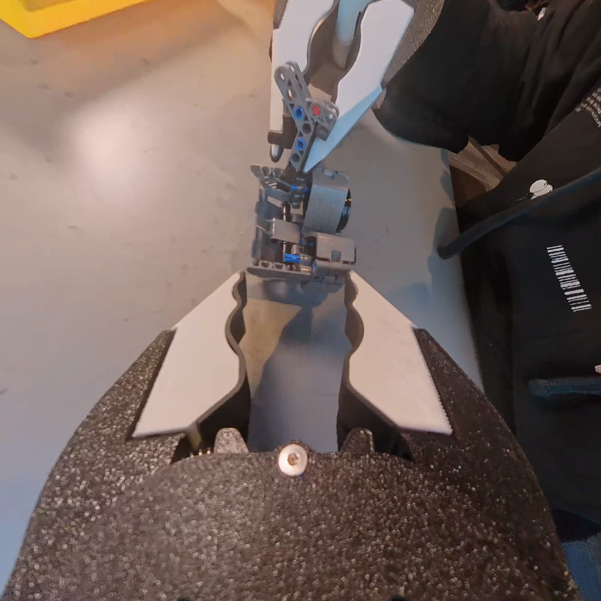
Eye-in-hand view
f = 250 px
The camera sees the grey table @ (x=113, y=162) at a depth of 162 mm.
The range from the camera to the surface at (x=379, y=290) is 215 mm.
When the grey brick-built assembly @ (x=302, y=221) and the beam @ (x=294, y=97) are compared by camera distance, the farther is the grey brick-built assembly.
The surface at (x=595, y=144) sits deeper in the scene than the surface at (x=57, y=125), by 40 mm.
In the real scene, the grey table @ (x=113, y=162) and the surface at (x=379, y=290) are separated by 210 mm, point to point.
